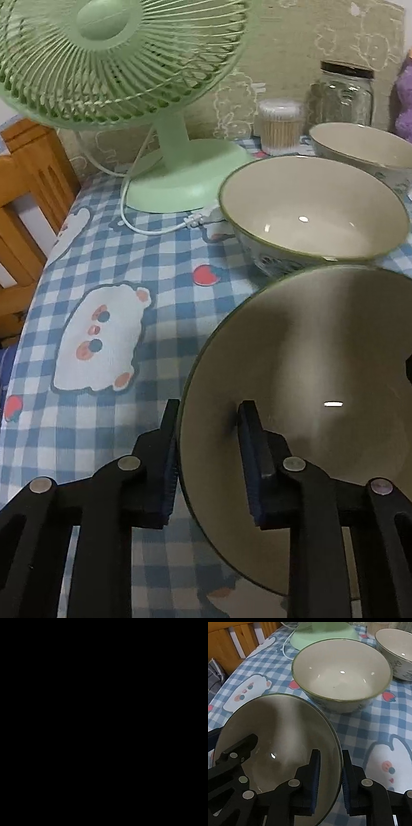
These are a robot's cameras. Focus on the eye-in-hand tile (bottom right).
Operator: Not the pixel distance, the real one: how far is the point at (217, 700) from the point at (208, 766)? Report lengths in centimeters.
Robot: 13.7
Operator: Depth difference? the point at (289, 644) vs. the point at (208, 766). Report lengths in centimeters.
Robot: 13.3
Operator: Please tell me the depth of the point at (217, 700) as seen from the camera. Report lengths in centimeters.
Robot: 26.1
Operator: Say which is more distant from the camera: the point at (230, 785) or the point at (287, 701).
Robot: point at (287, 701)
